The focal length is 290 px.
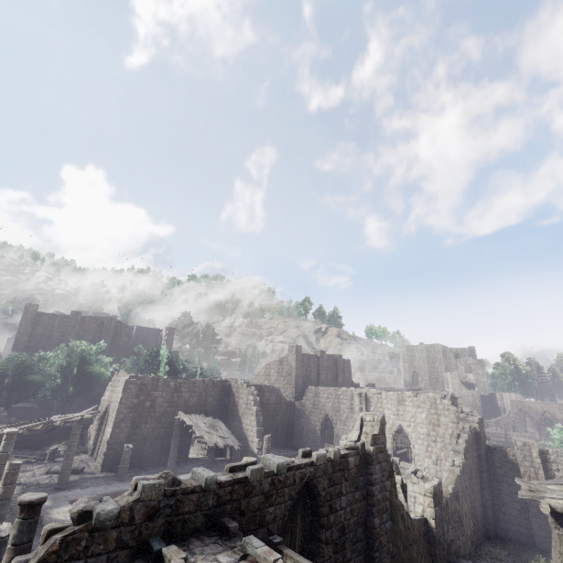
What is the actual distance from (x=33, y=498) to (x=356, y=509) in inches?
416

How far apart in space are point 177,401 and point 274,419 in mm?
12221

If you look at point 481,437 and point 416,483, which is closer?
point 416,483

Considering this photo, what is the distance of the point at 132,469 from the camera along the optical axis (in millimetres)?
23153

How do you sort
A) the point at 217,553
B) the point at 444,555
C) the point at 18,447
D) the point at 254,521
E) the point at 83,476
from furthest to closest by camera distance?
the point at 18,447
the point at 83,476
the point at 444,555
the point at 254,521
the point at 217,553

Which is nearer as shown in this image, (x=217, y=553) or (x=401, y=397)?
(x=217, y=553)

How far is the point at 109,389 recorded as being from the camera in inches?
1060

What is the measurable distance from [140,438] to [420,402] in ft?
78.4

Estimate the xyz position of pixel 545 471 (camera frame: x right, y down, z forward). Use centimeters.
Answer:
(1835, 1332, 2021)

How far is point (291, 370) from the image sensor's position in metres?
37.7

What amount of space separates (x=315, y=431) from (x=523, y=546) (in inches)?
712

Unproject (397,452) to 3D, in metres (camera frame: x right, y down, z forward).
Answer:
(13.26, 19.61, 33.27)

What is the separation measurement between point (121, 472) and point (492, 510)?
86.5 feet

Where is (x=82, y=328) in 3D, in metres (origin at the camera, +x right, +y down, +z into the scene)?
(-28.11, 6.77, 41.86)

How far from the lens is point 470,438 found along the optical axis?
2115cm

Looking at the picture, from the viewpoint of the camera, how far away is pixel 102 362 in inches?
1347

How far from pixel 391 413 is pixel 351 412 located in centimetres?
442

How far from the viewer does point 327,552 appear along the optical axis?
1001cm

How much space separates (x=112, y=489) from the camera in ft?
58.0

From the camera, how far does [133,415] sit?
79.2ft

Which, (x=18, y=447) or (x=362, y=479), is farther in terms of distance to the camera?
(x=18, y=447)

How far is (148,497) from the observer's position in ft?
21.9

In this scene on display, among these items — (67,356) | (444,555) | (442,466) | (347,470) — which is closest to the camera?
(347,470)
